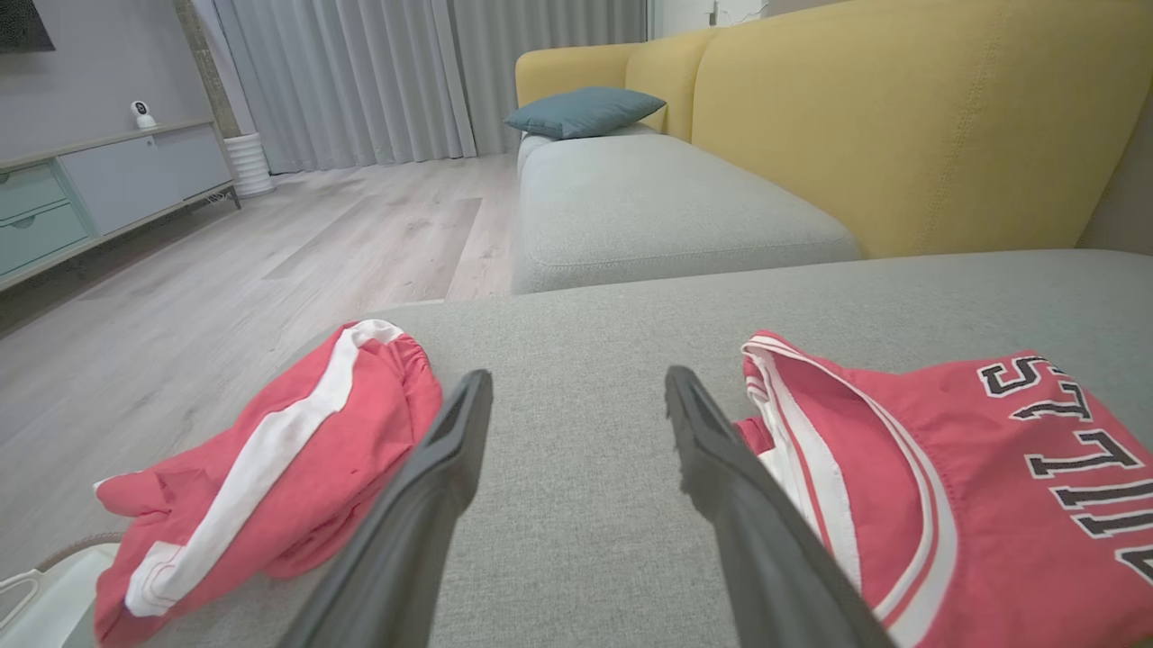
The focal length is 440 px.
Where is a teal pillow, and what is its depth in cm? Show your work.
Pixel: (581, 110)
Edge pixels: (505, 120), (665, 104)
Span in the image = √((665 − 505)² + (120 − 104)²) = 161 px
Actual span ≈ 64.4 cm
Distance from the camera = focal length × actual span ÷ span in the image = 440 × 64.4 ÷ 161 = 176.0 cm
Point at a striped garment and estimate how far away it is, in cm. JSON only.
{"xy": [269, 476], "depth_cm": 21.9}
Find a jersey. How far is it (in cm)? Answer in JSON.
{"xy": [945, 486], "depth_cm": 20.5}
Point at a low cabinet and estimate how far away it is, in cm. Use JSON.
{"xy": [99, 188], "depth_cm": 166.6}
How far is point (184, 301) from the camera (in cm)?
146.1
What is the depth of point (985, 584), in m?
0.178
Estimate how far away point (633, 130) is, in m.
1.707
